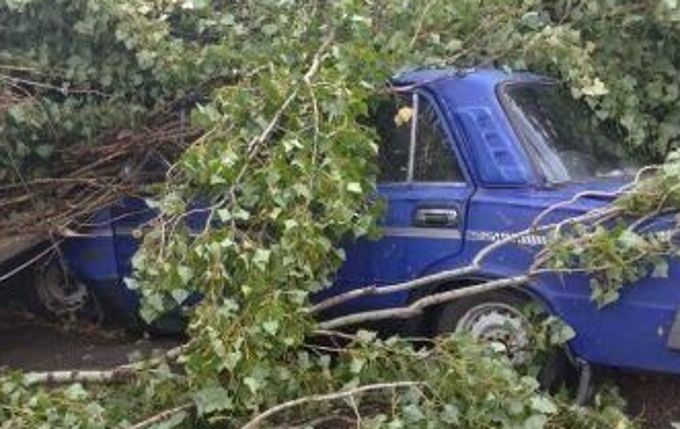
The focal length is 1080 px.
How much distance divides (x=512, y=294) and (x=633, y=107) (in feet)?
4.57

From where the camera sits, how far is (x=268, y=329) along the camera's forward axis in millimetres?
4280

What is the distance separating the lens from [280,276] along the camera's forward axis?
14.6ft

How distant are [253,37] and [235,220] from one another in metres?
1.90

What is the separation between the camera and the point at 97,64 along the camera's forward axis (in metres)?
6.41

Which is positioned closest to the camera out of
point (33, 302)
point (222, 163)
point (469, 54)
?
point (222, 163)

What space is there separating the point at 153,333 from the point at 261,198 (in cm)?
223

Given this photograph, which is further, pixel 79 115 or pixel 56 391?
pixel 79 115

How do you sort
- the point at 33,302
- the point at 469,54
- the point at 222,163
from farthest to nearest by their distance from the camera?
the point at 33,302 > the point at 469,54 > the point at 222,163

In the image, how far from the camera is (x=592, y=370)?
4873mm

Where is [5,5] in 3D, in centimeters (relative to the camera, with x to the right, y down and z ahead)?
(-193, -121, 626)

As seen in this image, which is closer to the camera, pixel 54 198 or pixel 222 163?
pixel 222 163

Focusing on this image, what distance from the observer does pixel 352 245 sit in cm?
522

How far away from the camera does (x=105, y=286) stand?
6425mm

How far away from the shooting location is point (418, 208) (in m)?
5.06

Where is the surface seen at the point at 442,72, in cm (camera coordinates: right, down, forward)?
(50, -69, 528)

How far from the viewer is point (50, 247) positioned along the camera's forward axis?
6.37 meters

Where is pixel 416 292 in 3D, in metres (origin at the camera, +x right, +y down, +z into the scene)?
(0.35, 0.36, 5.05)

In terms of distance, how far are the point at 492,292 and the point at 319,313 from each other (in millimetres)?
852

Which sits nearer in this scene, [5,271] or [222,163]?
[222,163]

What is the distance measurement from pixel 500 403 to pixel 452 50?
2.03 m

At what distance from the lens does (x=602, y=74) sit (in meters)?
5.62

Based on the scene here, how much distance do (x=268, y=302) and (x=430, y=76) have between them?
153cm
